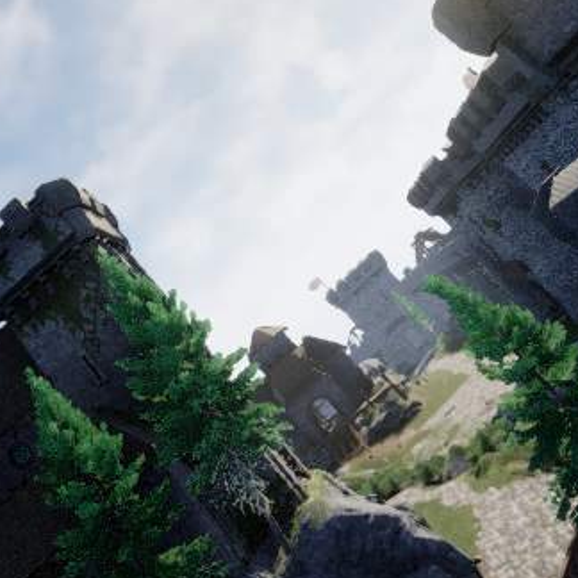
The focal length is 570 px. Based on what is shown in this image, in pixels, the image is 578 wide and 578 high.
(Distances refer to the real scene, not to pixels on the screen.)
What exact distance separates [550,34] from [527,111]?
1971cm

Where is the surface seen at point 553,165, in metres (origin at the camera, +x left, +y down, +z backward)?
(-15.35, -7.65, -36.20)

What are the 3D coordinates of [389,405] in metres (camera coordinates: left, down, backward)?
(-9.60, 11.47, -62.81)

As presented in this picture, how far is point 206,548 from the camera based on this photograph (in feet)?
72.0

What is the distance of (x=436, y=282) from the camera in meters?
23.0

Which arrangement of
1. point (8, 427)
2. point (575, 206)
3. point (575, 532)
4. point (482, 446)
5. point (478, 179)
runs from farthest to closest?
point (478, 179)
point (482, 446)
point (8, 427)
point (575, 532)
point (575, 206)

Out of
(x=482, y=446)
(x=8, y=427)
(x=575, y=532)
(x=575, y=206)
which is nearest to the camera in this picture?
(x=575, y=206)

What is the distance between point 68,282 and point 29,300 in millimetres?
2264

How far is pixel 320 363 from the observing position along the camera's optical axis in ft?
218

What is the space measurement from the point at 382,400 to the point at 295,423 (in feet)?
32.0

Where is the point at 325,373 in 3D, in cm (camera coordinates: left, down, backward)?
(-335, 883, -6546)

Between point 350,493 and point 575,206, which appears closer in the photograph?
point 575,206

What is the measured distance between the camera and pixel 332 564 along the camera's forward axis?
21514 mm

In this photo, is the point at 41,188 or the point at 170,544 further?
the point at 41,188

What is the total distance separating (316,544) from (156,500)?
19.2 feet

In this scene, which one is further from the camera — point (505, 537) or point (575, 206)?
point (505, 537)

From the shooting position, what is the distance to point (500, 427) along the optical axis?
35.2 m

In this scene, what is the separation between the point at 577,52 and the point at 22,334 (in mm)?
26320

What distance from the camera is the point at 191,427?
22463 millimetres

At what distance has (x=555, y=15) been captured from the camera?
557 inches

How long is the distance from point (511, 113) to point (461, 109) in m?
3.67

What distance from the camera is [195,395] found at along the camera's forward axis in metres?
22.3

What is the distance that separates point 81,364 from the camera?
28136 mm
